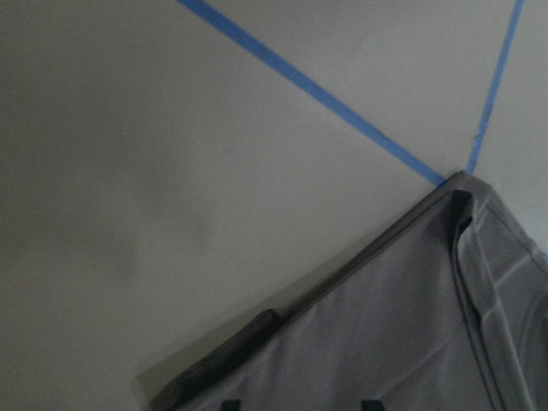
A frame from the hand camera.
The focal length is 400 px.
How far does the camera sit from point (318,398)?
0.275 m
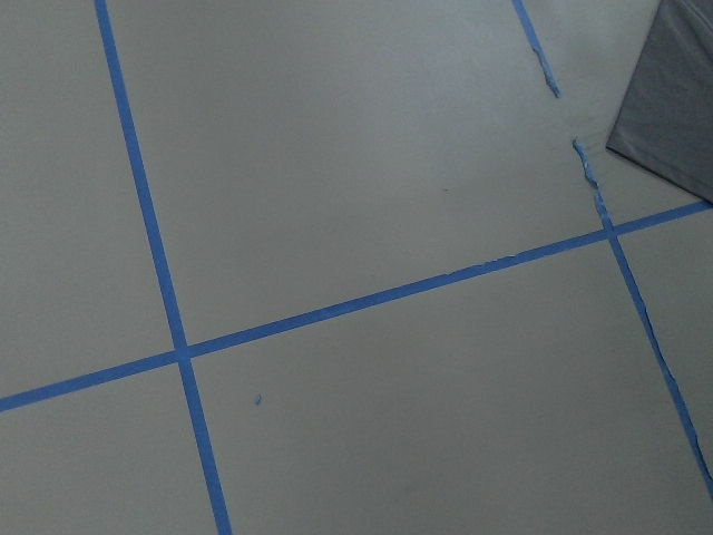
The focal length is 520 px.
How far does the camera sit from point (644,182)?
0.510 m
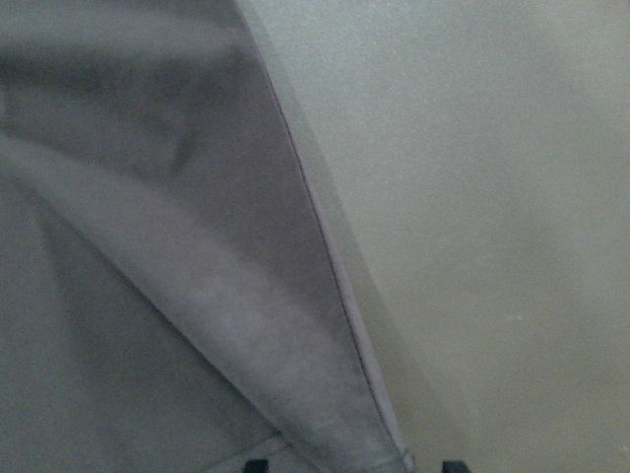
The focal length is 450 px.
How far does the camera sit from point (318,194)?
0.180 m
